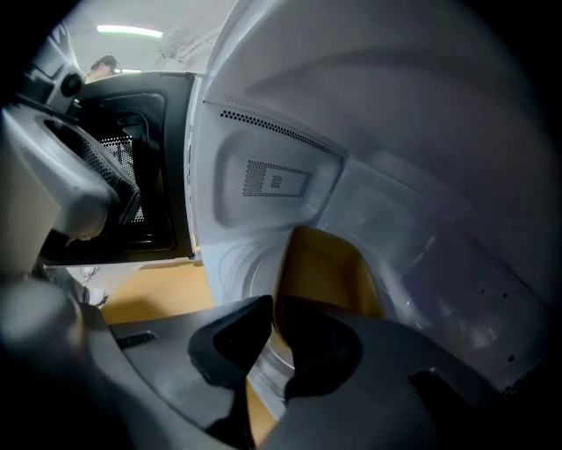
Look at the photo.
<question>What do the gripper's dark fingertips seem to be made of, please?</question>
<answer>They seem to be made of black rubber or a similar soft plastic.</answer>
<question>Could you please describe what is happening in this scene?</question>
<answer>A gripper with dark fingertips is reaching into a microwave with a pale interior. It is at the edge of a yellowish-brown container inside. Part of a person's head and a bright ceiling light can be seen in the background.</answer>
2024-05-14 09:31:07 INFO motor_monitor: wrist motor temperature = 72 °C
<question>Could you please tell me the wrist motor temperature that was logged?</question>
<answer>72 °C</answer>
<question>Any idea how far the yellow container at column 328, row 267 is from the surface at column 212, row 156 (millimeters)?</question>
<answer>192 mm</answer>
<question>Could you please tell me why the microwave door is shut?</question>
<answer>It's actually open.</answer>
